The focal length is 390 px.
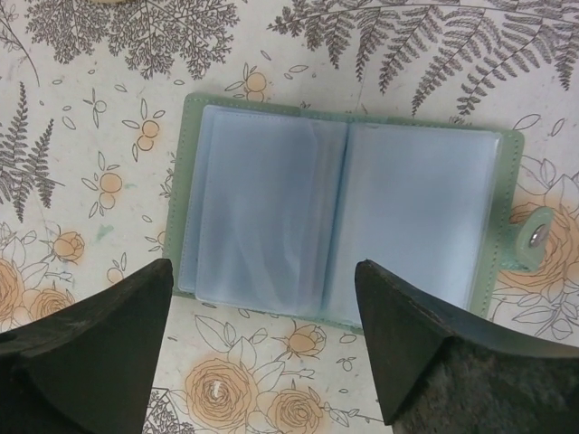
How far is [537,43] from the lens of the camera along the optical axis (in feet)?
0.606

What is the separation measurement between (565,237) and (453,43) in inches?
4.09

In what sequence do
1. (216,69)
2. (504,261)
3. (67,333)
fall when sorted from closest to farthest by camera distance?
(67,333) → (504,261) → (216,69)

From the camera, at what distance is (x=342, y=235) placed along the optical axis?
18.5 cm

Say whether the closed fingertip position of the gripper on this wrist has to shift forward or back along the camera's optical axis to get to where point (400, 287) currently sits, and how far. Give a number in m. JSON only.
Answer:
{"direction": "back", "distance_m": 0.036}

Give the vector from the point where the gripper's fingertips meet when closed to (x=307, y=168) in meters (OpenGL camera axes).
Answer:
(0.018, 0.043, -0.037)

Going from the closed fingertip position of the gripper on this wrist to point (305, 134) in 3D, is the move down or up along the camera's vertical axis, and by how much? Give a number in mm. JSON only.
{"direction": "up", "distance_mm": 59}

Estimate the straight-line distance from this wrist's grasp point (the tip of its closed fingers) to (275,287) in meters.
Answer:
0.043

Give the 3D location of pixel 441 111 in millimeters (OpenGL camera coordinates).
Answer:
(72, 50, -190)

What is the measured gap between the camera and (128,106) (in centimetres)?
20.4

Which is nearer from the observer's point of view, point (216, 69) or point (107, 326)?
point (107, 326)

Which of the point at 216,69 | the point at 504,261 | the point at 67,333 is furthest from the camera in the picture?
the point at 216,69

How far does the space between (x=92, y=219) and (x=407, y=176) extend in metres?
0.165

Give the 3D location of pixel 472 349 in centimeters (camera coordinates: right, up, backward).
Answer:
(3.1, -2.3, -6.9)

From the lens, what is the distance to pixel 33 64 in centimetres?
20.8

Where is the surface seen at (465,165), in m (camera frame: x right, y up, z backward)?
(0.078, 0.023, -0.179)

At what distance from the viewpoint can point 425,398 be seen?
0.087 metres

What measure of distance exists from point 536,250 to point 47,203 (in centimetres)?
24.6

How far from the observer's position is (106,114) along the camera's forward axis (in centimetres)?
20.5

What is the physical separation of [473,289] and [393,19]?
0.434 ft

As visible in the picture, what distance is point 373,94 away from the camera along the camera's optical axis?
0.192 m

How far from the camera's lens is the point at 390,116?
0.192 metres

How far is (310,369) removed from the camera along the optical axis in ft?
0.658

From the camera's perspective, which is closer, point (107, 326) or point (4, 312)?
point (107, 326)

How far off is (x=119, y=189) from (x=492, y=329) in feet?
0.608

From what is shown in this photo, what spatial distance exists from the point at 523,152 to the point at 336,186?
88 millimetres

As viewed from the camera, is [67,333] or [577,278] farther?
[577,278]
